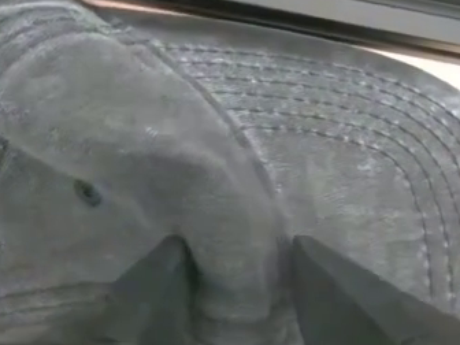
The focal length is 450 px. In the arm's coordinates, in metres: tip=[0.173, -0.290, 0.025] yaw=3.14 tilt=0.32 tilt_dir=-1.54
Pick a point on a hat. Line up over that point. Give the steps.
Hat: at (111, 129)
Going straight down, the gripper lands at: (243, 254)
Offset right in the picture ≈ -0.033 m
Offset up in the picture ≈ 0.031 m
Picture right, in the arm's axes = (cos(yaw), sin(yaw)) = (cos(3.14), sin(3.14)) = (-1.000, 0.002)
Picture up, in the arm's axes = (-sin(yaw), cos(yaw)) = (-0.002, -1.000)
Move = offset right × picture right + offset up × picture up = -0.033 × (-1.000, 0.002) + 0.031 × (-0.002, -1.000) = (0.033, -0.031) m
Goal = tip + move = (0.173, -0.290) + (0.033, -0.031) = (0.206, -0.321) m
Distance to move = √(0.033² + (-0.031)²) = 0.045 m
Lined up to begin with (within 0.02 m)? 0.045 ≥ 0.02, so no
